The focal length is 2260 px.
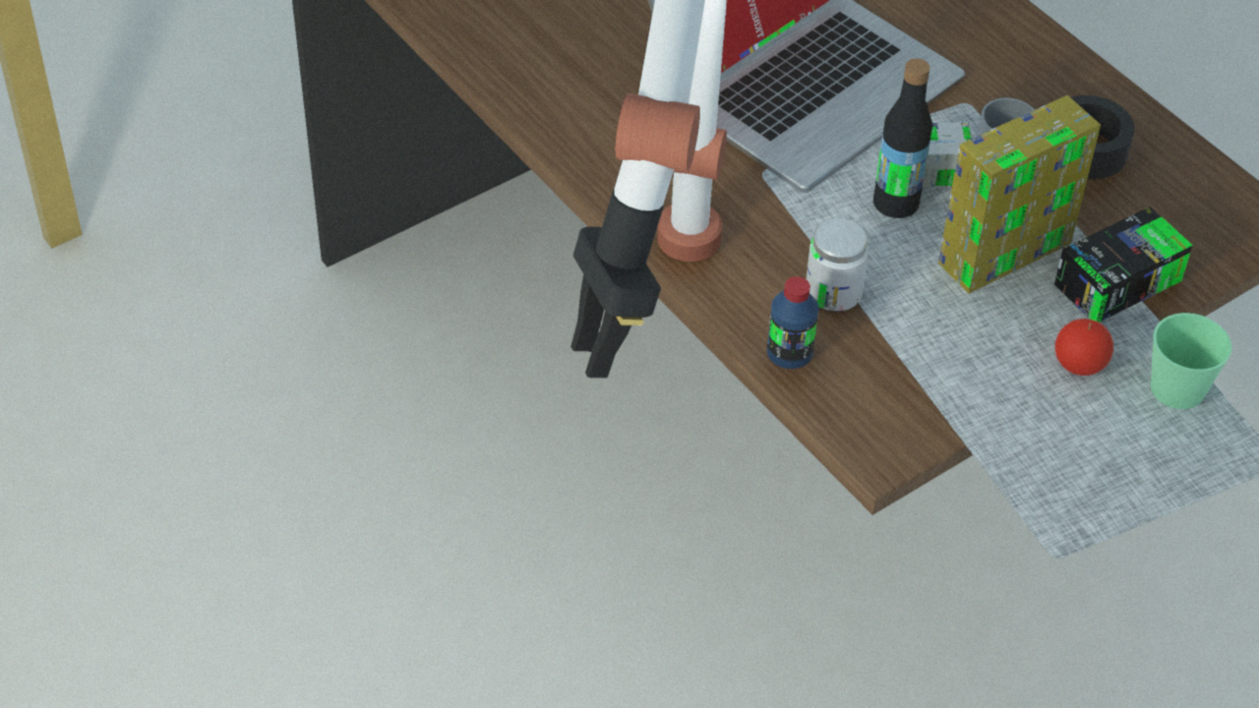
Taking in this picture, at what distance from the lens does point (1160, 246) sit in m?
2.775

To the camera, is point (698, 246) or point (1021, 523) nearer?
point (698, 246)

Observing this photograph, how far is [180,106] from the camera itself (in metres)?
4.070

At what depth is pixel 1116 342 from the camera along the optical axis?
2.757m

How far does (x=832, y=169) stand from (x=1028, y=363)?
1.274 ft

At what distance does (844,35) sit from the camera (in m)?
3.104

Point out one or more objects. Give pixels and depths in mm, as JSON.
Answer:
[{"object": "laptop", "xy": [813, 83], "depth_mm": 3039}, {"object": "box", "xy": [1017, 193], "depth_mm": 2710}]

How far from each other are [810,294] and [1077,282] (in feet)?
1.151

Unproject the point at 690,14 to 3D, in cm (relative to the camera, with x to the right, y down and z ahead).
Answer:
(5.8, -32.1, 212.9)

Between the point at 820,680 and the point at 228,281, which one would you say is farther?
the point at 228,281

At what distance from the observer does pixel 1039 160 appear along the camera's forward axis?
2688mm

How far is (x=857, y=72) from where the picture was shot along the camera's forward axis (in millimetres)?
3055

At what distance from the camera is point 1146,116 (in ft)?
9.942

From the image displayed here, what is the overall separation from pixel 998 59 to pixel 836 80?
0.780 ft

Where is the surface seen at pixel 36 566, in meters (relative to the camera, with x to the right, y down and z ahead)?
(-0.891, 0.320, 3.393)

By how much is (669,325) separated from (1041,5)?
110.9 cm

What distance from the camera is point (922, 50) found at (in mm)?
3089

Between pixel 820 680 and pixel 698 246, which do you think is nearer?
pixel 698 246
